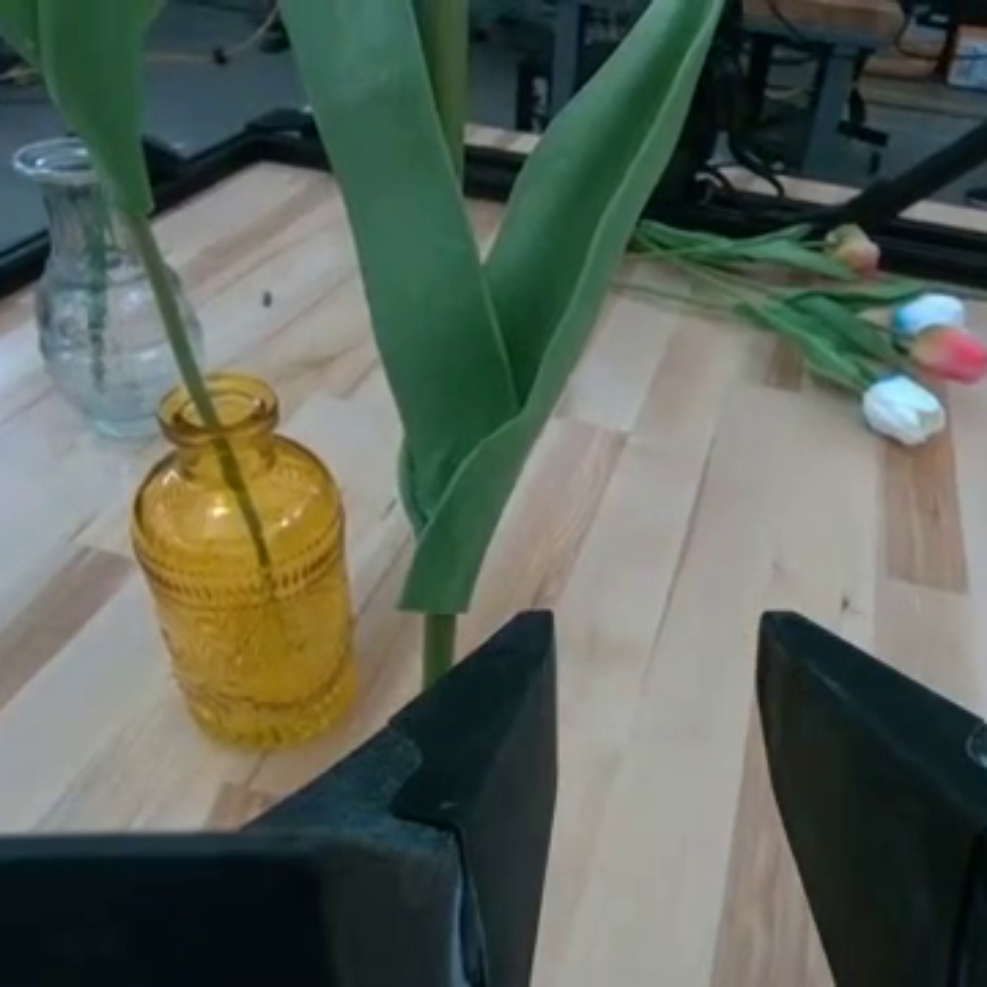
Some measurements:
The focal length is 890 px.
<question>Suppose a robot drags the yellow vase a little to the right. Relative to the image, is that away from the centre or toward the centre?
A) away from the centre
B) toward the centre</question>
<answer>B</answer>
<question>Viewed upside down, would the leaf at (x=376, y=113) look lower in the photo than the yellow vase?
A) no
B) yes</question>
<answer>B</answer>
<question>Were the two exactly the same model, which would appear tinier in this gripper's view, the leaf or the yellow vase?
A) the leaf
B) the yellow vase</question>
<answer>B</answer>
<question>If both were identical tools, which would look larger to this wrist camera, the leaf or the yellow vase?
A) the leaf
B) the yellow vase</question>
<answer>A</answer>
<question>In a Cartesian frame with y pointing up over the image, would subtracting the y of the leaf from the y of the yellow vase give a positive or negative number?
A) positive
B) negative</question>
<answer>B</answer>
